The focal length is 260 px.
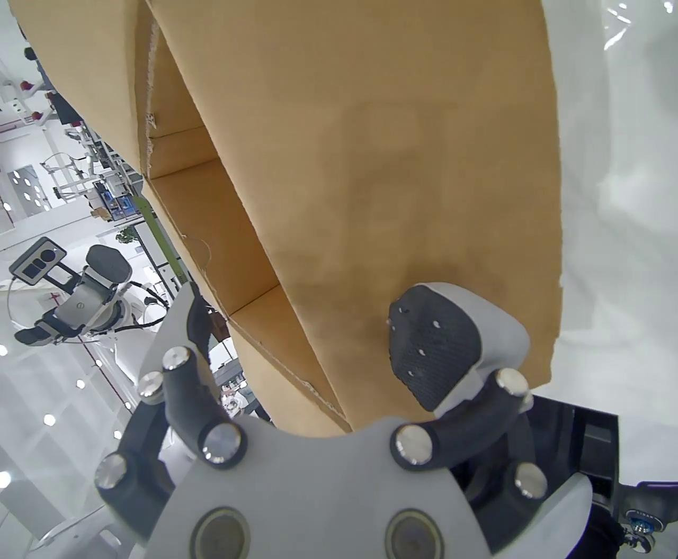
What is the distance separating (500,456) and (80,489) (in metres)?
6.235

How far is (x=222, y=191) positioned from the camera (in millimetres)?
396

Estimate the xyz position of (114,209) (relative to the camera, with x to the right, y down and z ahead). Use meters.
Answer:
(-4.977, -1.412, 5.727)

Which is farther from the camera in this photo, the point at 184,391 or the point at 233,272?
the point at 233,272

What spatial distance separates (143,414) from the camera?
71mm

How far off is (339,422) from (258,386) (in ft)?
0.693

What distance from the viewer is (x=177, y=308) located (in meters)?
0.100

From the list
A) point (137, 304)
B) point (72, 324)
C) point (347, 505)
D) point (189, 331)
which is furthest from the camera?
point (137, 304)

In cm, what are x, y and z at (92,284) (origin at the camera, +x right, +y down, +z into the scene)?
(-32.1, 2.0, 33.2)

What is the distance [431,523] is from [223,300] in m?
0.403

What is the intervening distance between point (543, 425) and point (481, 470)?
1.935 ft

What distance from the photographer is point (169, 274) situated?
1954mm

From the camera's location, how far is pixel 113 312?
1.249 ft

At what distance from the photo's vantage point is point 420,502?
1.97 inches

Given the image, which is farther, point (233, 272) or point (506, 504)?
point (233, 272)

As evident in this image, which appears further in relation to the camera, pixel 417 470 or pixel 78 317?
pixel 78 317

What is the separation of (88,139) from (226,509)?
24.822 feet

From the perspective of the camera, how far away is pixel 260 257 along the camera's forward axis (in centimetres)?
43.8

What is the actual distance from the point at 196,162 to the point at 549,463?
808 millimetres

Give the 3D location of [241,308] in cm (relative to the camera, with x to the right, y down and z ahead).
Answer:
(-14.3, 6.4, 41.6)

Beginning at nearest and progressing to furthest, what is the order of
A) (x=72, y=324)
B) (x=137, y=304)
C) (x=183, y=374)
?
(x=183, y=374), (x=72, y=324), (x=137, y=304)

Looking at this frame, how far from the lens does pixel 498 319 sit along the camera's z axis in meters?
0.077

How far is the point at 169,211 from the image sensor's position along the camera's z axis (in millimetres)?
359
